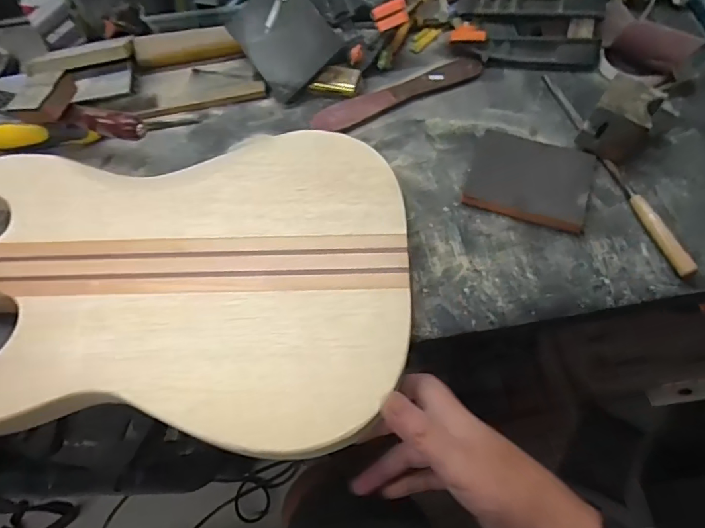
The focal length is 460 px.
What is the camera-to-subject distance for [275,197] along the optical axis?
0.45 metres

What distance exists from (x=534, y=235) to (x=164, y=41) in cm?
52.8

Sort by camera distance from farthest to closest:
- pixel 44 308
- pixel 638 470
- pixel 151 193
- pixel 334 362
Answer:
pixel 638 470 → pixel 151 193 → pixel 44 308 → pixel 334 362

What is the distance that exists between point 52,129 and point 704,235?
709 millimetres

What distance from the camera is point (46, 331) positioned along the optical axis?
39.8 centimetres

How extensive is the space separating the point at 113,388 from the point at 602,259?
1.459 ft

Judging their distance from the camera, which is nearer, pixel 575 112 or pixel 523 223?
pixel 523 223

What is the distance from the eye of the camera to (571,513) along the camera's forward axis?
0.29 meters

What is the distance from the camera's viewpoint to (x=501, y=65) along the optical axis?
57.7cm

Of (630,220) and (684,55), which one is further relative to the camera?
(684,55)

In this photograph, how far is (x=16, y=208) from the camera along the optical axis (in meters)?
0.47

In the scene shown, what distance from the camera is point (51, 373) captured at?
0.38 metres

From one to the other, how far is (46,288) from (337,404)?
0.28 meters

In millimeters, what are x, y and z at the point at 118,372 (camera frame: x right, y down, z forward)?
(-190, 88, 378)

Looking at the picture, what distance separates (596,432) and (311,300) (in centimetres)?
98.0

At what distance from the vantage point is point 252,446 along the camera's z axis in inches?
13.52

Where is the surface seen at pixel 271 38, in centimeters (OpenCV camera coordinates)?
(-9.7, -27.0, 55.2)

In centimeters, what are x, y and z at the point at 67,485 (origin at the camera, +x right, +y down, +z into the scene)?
(-43.6, 34.0, 71.6)

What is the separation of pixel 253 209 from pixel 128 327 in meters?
0.15

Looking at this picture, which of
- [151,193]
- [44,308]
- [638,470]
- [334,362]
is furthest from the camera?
[638,470]

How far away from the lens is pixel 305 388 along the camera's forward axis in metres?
0.36

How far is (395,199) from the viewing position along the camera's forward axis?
439mm

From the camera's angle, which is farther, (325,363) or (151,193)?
(151,193)
